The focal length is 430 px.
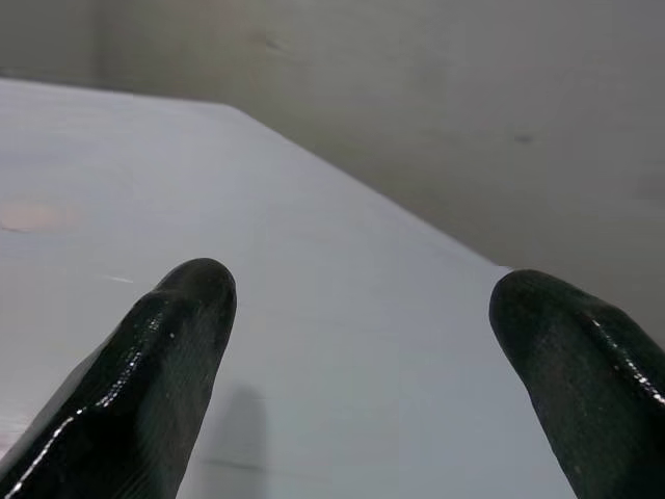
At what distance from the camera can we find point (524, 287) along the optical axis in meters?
0.090

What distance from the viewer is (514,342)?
0.092 meters

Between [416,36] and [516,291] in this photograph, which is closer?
[516,291]

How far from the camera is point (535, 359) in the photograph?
86mm

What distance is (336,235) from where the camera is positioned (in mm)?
418

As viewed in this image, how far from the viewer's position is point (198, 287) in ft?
0.275

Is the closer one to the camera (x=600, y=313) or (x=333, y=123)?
(x=600, y=313)

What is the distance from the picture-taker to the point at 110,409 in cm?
5.6

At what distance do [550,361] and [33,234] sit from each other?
334mm

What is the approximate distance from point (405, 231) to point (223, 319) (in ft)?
1.342

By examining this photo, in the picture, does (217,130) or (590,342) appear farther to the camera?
(217,130)

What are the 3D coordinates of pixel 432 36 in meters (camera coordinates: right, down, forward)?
(0.169, -0.384, 0.753)

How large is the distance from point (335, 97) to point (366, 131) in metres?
0.093

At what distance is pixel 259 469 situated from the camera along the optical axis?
16.9 cm

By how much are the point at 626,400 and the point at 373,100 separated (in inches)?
30.91

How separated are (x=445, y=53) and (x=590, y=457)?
800 millimetres

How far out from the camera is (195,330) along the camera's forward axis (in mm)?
75

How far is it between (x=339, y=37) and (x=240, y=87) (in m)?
0.283

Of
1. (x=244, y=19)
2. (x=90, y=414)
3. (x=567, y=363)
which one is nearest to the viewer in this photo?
(x=90, y=414)

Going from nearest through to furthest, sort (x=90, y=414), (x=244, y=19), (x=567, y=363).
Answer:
1. (x=90, y=414)
2. (x=567, y=363)
3. (x=244, y=19)

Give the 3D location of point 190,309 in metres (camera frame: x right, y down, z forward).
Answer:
(-0.026, 0.010, 0.075)

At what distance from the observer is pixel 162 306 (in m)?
0.072

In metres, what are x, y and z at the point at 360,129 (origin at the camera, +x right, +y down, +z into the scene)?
(0.041, -0.231, 0.801)
